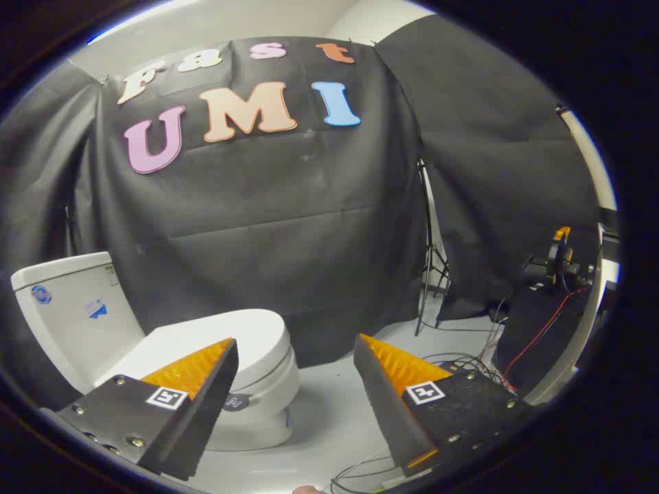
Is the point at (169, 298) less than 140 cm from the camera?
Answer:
yes
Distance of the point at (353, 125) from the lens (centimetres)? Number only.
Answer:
85.2
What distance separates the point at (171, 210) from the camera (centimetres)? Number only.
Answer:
71.2
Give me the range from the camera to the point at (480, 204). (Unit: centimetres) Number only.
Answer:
87.5
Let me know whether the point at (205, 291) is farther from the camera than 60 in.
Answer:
no
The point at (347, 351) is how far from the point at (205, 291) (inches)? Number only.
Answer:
27.0
